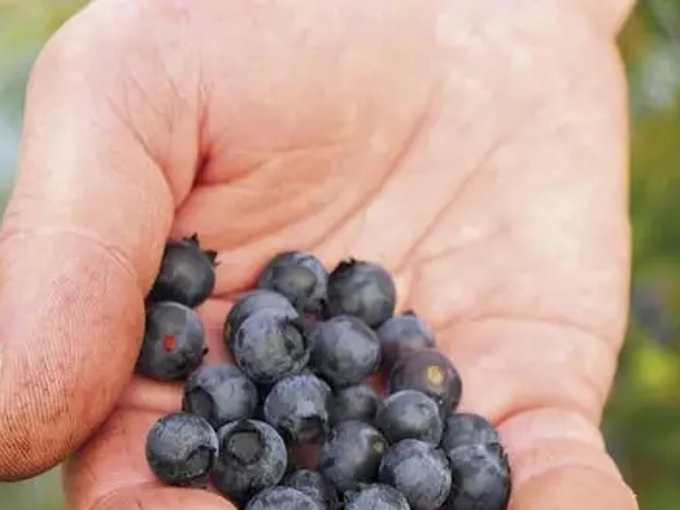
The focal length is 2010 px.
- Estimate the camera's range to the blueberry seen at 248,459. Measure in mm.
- 362 mm
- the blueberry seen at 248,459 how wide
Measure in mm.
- 15 mm
